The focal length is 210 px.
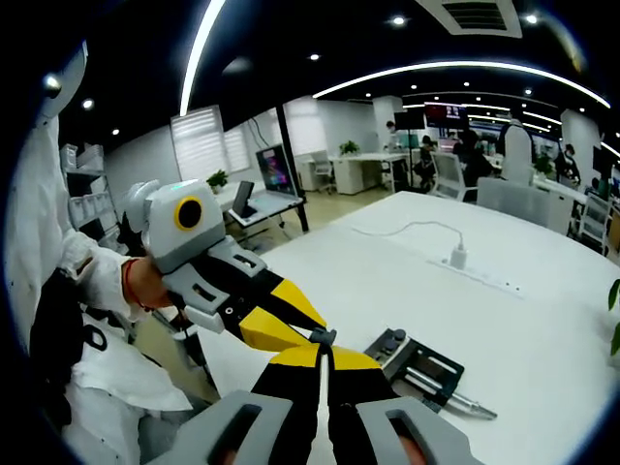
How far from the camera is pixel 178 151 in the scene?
121.82 inches

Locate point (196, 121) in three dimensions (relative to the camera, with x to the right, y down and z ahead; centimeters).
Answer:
(-258.2, -263.3, 310.0)

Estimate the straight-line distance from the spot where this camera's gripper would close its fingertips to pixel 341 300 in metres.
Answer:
0.321

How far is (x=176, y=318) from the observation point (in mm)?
635

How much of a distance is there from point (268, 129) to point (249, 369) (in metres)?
4.808

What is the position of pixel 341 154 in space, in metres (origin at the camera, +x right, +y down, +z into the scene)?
(0.471, -2.075, 4.218)

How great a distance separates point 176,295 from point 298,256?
0.513 metres

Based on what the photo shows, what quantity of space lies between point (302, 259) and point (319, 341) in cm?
50.4

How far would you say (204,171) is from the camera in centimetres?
358.4

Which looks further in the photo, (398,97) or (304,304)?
(398,97)

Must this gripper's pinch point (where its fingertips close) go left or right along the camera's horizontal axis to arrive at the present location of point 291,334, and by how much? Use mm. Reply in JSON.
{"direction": "left", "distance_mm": 23}

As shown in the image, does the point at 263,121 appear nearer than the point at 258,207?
No

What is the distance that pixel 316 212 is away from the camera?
3.436 metres

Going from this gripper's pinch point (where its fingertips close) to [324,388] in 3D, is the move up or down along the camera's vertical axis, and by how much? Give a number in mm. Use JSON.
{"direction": "down", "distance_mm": 154}

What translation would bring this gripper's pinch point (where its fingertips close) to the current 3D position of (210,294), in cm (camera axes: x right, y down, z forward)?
(-8.6, -2.7, 1.0)

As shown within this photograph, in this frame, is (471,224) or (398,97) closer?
(471,224)

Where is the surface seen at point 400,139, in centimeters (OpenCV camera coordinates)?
(160.7, -218.2, 347.9)

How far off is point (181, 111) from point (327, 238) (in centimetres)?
406.7

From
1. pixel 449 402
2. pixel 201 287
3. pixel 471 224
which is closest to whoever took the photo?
pixel 201 287

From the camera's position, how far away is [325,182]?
463.2 cm

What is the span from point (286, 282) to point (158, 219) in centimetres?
11.3

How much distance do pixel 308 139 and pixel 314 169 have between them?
1064 mm

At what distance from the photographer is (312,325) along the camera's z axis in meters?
0.140

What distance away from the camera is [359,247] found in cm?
62.9

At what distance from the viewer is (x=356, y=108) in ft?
17.263

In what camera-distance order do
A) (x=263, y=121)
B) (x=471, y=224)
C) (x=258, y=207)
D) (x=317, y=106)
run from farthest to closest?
(x=317, y=106), (x=263, y=121), (x=258, y=207), (x=471, y=224)

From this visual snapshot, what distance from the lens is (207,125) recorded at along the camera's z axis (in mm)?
3284
